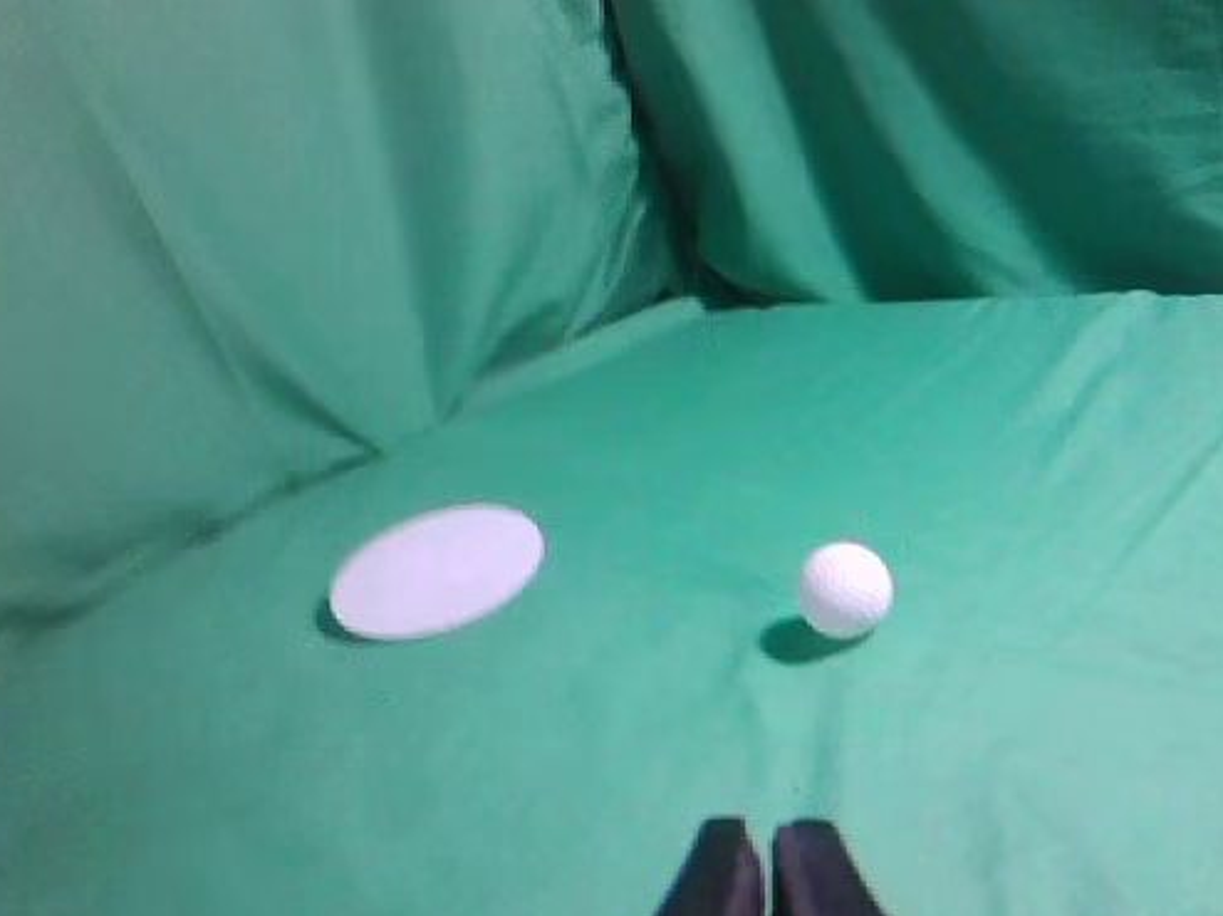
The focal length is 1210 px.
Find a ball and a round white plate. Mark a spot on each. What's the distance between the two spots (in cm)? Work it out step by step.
Ball: pixel (845, 583), depth ≈ 50.8 cm
Round white plate: pixel (449, 565), depth ≈ 69.6 cm
Gap in the image plane ≈ 21.4 cm
Depth gap = 69.6 − 50.8 = 18.8 cm
Straight-line distance = √(gap in the image plane² + depth gap²) = √(21.4² + 18.8²) = 28.5 cm
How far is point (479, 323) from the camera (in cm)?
95.6
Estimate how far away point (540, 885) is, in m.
0.44
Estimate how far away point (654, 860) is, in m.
0.43
